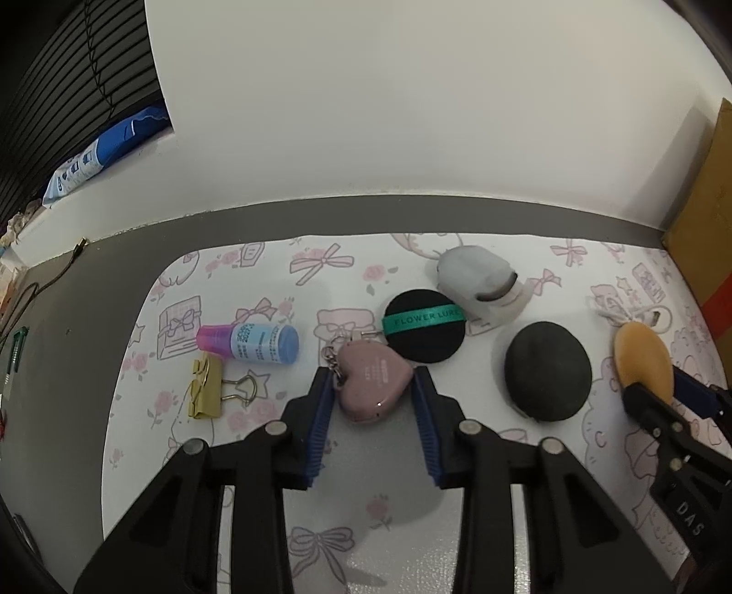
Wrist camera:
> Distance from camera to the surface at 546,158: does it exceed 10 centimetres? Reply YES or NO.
YES
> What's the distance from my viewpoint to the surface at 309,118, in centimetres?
16.4 centimetres or so.
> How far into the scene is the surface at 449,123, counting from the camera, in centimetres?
Around 16.8 centimetres.
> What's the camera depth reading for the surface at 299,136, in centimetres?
Its depth is about 17.5 centimetres.
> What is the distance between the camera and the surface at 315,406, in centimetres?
The surface at 315,406 sits about 9.0 centimetres away.
